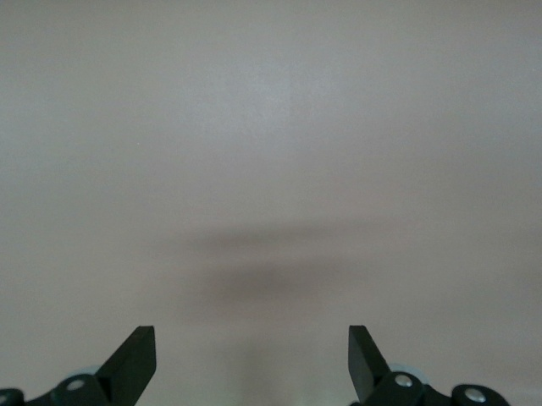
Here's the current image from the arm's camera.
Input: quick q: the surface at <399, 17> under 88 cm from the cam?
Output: Yes
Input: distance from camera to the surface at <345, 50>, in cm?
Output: 54.1 cm
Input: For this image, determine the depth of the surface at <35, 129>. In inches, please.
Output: 22.2 in
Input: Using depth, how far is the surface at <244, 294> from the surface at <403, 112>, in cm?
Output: 43.2 cm
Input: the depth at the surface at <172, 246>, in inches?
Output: 23.5 in
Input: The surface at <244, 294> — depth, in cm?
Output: 61.4 cm
